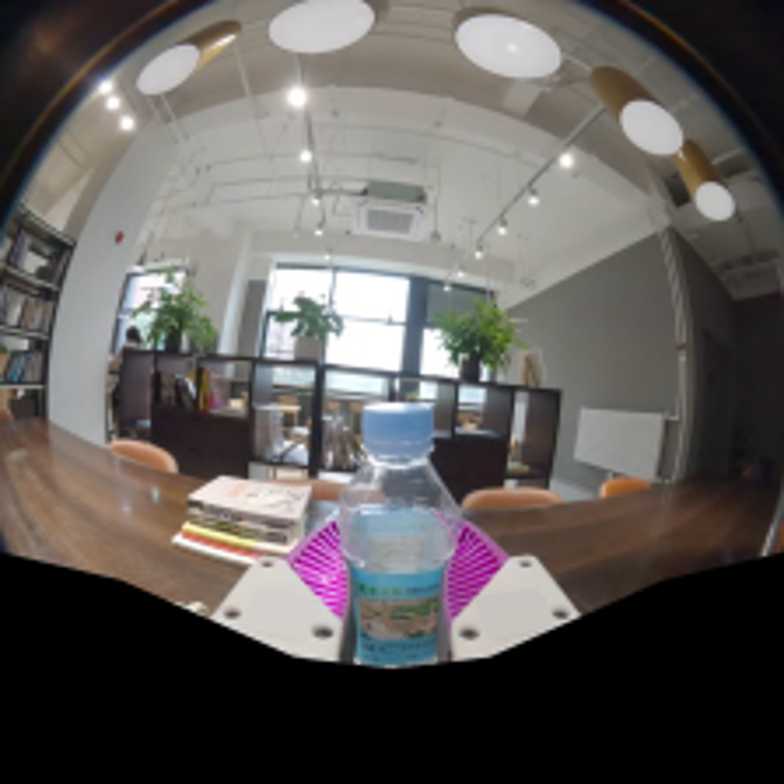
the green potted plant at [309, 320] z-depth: 1.817m
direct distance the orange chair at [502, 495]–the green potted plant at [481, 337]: 1.125m
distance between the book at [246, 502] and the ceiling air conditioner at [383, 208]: 3.534m
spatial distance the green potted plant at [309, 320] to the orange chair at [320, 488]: 1.232m
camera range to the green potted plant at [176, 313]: 1.539m
